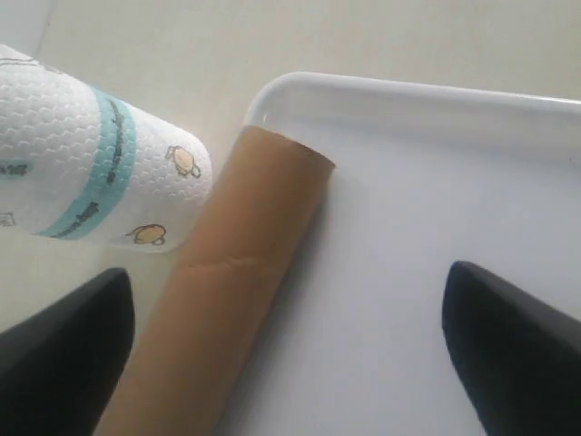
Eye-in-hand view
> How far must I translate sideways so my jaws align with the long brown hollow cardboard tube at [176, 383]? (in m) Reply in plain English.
Taken left-right from the claw, the long brown hollow cardboard tube at [176, 383] is located 0.051 meters to the left.
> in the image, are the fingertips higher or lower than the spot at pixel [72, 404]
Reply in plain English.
In the image, the fingertips appear higher than the spot at pixel [72, 404].
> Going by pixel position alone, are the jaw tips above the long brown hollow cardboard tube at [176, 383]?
Yes.
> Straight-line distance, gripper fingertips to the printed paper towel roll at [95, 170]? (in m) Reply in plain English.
The straight-line distance between the gripper tips and the printed paper towel roll at [95, 170] is 0.134 meters.
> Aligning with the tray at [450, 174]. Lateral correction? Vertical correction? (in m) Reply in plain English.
Along its own axes, the gripper should go toward the tray at [450, 174] by 0.070 meters to the right and 0.012 meters up.
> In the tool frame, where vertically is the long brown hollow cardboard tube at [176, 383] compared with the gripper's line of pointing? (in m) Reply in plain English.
In end-effector coordinates, the vertical delta from the gripper's pointing axis to the long brown hollow cardboard tube at [176, 383] is 0.075 meters down.
